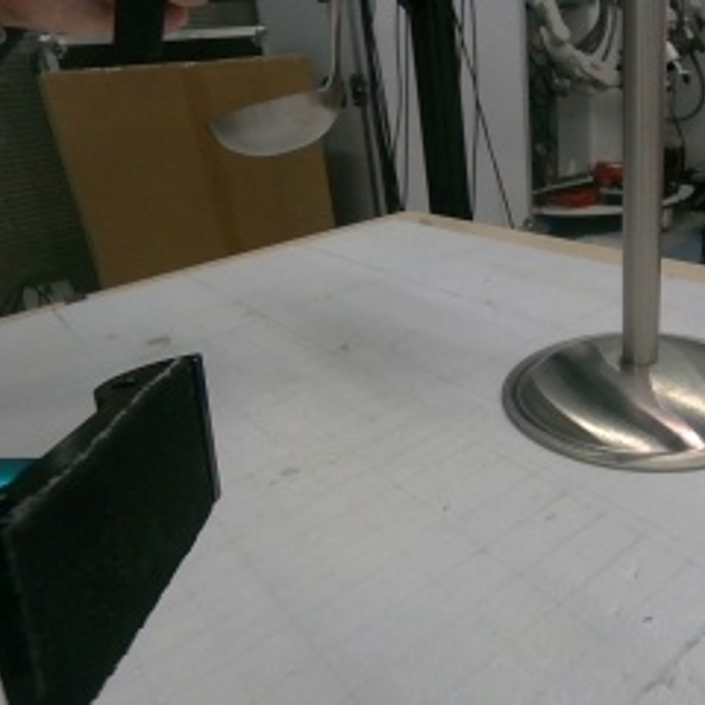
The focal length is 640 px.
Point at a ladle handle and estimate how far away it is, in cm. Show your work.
Pixel: (127, 30)
Endpoints: (116, 32), (163, 32)
Apparent size = 163 - 116 = 47 px
Real size ≈ 2.3 cm
Depth = focal length × real size / apparent size = 640 × 2.3 / 47 = 31.3 cm
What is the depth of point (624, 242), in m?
0.307
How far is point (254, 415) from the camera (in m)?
0.365
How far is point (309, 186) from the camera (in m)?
2.102
